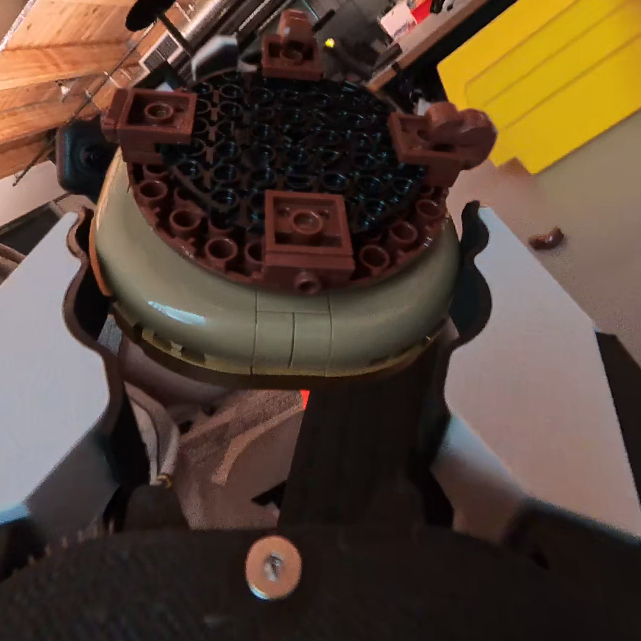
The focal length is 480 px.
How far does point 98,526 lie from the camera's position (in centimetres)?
25.5

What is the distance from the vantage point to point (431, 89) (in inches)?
63.31

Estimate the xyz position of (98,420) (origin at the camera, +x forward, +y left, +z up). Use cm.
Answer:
(7.1, 3.3, -1.4)

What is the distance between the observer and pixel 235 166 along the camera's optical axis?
101mm

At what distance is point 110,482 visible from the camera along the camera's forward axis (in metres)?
0.075

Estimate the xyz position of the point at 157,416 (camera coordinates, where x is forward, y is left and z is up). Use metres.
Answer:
(0.371, 0.125, -0.067)

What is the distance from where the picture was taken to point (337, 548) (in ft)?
0.189

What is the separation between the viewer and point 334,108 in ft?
0.390

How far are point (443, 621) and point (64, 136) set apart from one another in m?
0.288

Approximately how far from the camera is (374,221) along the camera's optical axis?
4.04 inches

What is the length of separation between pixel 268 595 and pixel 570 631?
30 mm

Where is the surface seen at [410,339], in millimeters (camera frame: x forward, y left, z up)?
(112, -19, -2)

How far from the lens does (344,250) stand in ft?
0.307

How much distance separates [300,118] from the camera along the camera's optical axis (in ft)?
0.375
